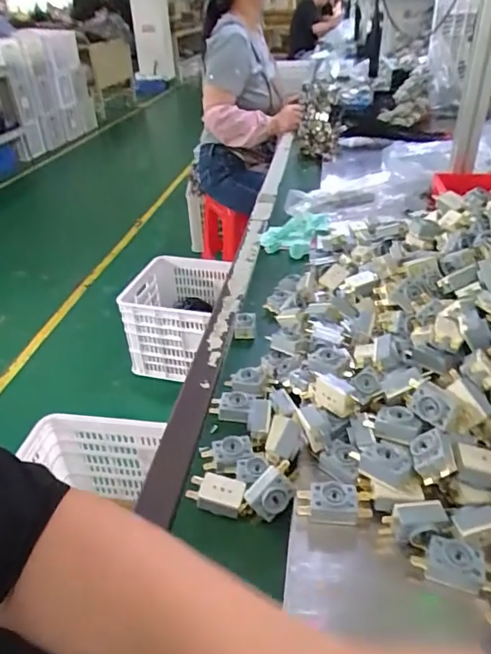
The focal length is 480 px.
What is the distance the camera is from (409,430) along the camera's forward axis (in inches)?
16.24

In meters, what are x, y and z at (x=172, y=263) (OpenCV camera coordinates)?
(-0.303, -0.263, 2.004)

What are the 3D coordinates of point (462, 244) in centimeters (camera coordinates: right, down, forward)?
(27.4, -10.4, 60.7)

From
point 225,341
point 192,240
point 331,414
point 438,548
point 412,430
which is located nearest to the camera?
point 438,548

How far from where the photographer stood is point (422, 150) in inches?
45.35

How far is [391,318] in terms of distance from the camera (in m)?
0.540

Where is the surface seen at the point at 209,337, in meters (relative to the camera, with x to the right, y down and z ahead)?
(-0.047, 0.013, 0.630)

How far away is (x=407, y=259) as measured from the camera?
0.639 metres

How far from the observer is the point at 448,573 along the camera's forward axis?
339mm

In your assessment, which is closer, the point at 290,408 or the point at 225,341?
the point at 290,408

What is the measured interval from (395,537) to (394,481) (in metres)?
0.043

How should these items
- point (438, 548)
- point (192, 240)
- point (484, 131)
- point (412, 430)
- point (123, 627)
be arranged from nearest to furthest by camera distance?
point (123, 627)
point (438, 548)
point (412, 430)
point (484, 131)
point (192, 240)

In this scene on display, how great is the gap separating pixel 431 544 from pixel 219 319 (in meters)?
0.412

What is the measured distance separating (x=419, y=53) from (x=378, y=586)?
2241 millimetres

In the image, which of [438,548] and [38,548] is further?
[438,548]

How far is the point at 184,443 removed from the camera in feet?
1.974

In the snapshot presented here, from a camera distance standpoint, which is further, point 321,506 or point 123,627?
point 321,506

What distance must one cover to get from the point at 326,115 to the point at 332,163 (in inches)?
6.34

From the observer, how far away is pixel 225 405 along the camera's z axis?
51.5cm

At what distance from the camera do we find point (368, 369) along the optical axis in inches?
18.77

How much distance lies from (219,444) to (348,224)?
56.8 cm

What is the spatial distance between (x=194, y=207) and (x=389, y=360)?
7.874ft

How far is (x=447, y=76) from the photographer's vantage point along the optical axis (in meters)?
1.765
